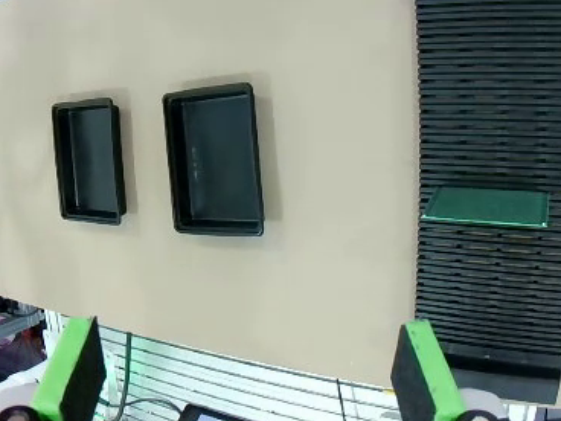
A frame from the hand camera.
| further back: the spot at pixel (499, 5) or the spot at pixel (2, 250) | the spot at pixel (2, 250) |
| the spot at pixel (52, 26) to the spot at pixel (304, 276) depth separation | 13.4 centimetres |
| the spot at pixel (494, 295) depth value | 56.2 centimetres |
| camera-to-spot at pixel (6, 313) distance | 227.9 centimetres |
